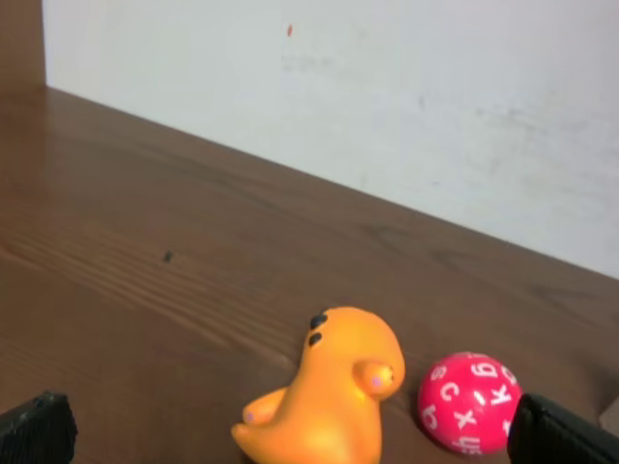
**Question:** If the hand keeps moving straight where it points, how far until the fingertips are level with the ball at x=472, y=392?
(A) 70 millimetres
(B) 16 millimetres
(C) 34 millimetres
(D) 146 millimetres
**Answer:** D

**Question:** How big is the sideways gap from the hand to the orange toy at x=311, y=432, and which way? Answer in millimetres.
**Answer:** Right: 13 millimetres.

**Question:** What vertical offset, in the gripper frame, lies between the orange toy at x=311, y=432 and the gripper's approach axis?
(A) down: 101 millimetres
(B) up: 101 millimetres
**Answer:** A

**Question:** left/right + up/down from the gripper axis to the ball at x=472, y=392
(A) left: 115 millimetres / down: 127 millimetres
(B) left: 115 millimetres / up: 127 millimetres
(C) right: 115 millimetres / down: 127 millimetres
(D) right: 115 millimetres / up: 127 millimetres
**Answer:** C

